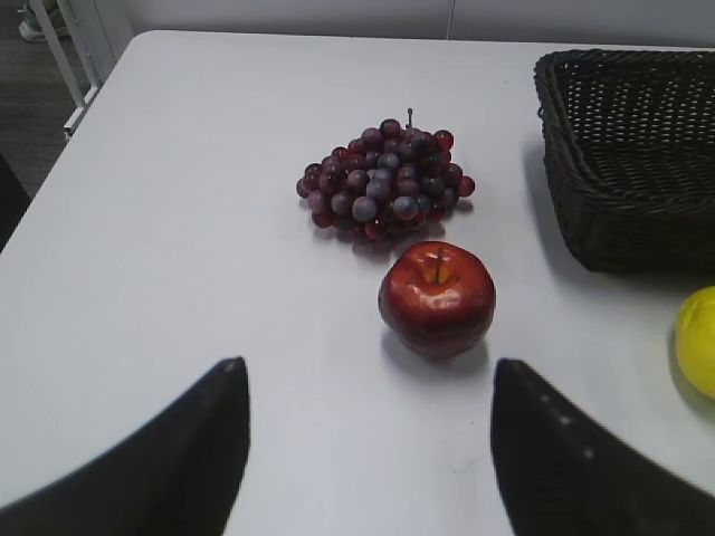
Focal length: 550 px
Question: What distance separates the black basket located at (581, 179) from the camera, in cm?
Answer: 35.5 cm

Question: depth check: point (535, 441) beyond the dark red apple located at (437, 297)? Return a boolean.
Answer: false

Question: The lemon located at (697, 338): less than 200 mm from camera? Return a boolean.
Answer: false

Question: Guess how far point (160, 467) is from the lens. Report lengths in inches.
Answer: 3.0 in

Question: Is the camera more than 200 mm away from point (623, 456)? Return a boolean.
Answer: false

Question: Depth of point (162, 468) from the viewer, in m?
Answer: 0.076 m

